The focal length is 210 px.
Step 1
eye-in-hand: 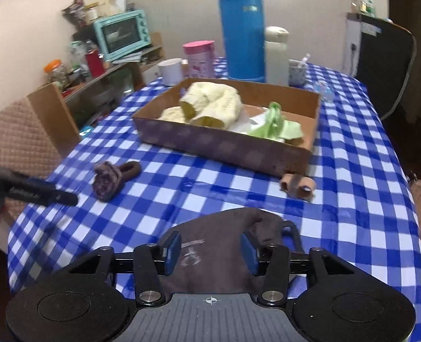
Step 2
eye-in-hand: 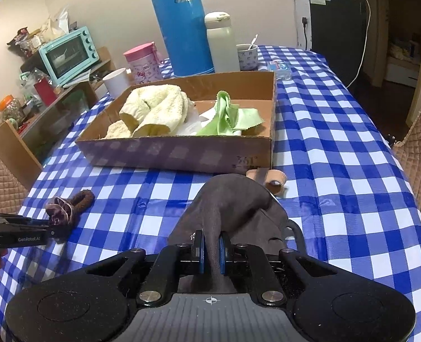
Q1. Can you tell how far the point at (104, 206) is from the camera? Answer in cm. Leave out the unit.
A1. 28.8

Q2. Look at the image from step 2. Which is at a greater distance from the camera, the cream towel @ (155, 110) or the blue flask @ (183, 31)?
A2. blue flask

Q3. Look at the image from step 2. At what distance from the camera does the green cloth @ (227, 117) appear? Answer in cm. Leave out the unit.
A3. 30.0

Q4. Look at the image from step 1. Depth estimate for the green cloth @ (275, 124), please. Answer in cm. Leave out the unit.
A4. 33.5

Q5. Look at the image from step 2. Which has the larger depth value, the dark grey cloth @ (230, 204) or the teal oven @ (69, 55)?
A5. teal oven

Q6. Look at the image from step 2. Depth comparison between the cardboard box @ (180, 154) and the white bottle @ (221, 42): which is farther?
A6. white bottle

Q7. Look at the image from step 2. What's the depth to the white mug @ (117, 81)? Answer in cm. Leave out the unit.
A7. 55.5

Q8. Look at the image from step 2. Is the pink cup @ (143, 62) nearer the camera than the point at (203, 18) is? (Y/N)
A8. N.

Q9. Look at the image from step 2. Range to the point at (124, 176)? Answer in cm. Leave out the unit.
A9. 32.4

